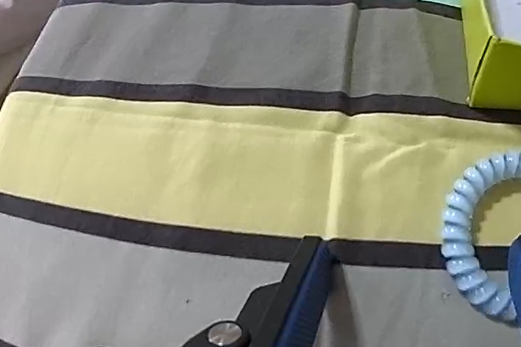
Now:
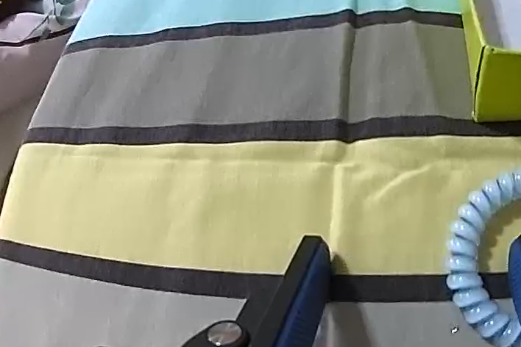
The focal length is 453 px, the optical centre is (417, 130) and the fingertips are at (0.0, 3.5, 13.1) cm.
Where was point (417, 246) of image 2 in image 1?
[413, 216]
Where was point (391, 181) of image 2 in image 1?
[390, 154]
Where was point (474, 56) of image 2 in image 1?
[475, 45]
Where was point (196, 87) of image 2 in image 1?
[200, 50]
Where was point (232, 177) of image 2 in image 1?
[233, 139]
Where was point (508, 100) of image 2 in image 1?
[504, 88]
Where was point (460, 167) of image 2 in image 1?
[455, 146]
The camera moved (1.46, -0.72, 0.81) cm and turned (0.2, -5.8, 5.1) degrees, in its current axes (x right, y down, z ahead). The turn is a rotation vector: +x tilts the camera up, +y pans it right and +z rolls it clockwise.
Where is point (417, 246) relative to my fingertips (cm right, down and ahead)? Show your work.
Match in image 1: (413, 216)
Lens distortion: small
Without the rotation = (413, 216) rotated by (-0.2, 5.8, -5.1) degrees = (467, 216)
Shift in x = 467 - 417 = 50 px
Pixels from centre = 467 - 417 = 50 px
Depth = (focal length * move right - pixels from centre * move ahead) / shift = (453 * 1.46 - 50 * 0.81) / 50 = (661.38 - 40.5) / 50 = 620.88 / 50 = 12.4 cm
Right of the camera = (x - centre x) * depth / focal length = (417 - 417) * 12.4 / 453 = 0.0 cm
Down from the camera = (y - centre y) * depth / focal length = (246 - 130) * 12.4 / 453 = 3.2 cm
Offset = (right, down, depth) - fingertips = (0.0, 3.2, 12.4) - (0.0, 3.5, 13.1) = (0.0, -0.3, -0.7) cm
Between the fingers? yes
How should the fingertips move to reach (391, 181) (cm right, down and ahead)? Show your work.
Match in image 1: (390, 154)
Lens distortion: small
Without the rotation = (390, 154) rotated by (-0.2, 5.8, -5.1) degrees = (438, 156)
Shift in x = 438 - 391 = 47 px
Pixels from centre = 438 - 417 = 21 px
Depth = (focal length * move right - pixels from centre * move ahead) / shift = (453 * 1.46 - 21 * 0.81) / 47 = (661.38 - 17.01) / 47 = 644.37 / 47 = 13.7 cm
Right of the camera = (x - centre x) * depth / focal length = (391 - 417) * 13.7 / 453 = -0.8 cm
Down from the camera = (y - centre y) * depth / focal length = (181 - 130) * 13.7 / 453 = 1.5 cm
Offset = (right, down, depth) - fingertips = (-0.8, 1.5, 13.7) - (0.0, 3.5, 13.1) = (-0.8, -2.0, 0.6) cm
Between the fingers? maybe
